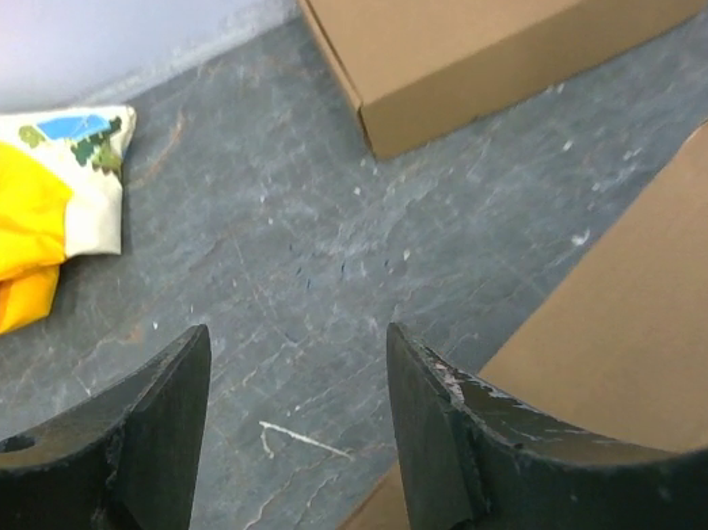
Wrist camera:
### Determine whether the cardboard at pixel (434, 35) is within 22 inches of the end-effector fingertips. (yes/no)
Yes.

